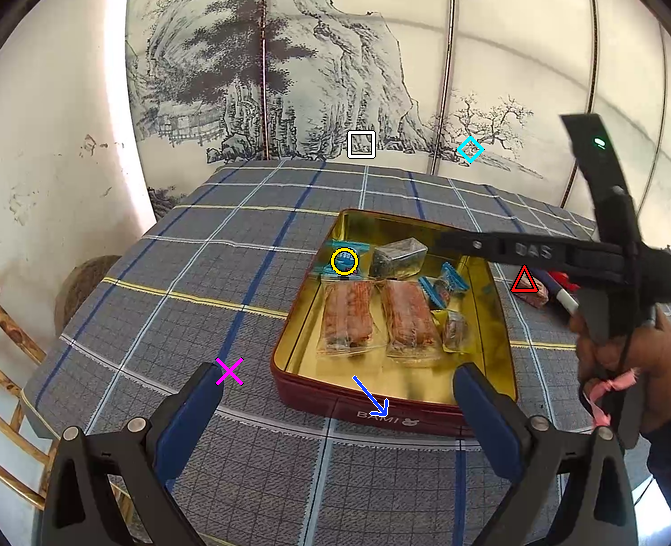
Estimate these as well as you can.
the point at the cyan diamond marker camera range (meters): 0.682
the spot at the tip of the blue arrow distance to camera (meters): 0.162
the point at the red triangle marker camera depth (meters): 0.288
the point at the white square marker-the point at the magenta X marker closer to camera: point at the magenta X marker
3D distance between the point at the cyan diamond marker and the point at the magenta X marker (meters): 0.806
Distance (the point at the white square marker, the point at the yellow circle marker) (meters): 0.551
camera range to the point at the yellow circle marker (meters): 0.299
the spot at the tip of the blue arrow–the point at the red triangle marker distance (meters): 0.256
